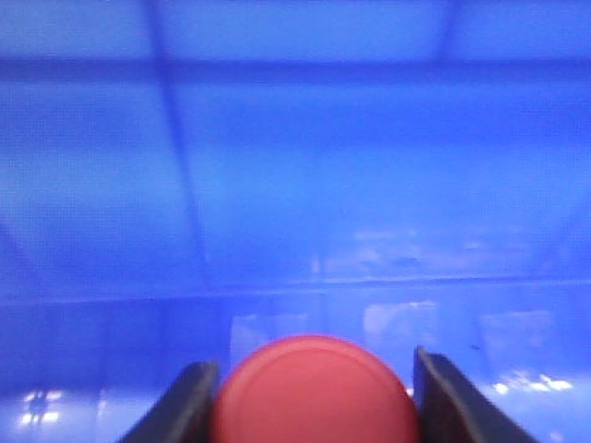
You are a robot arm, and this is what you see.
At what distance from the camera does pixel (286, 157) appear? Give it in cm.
The camera is 19.1 centimeters from pixel (286, 157).
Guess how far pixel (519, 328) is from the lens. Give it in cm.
About 26.2 centimeters from the camera.
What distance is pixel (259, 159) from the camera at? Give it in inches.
7.5 inches or so.
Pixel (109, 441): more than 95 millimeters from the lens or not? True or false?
true
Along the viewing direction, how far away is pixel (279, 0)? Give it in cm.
Maybe 14.6 centimeters.
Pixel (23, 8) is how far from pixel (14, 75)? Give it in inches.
It comes to 0.8 inches.
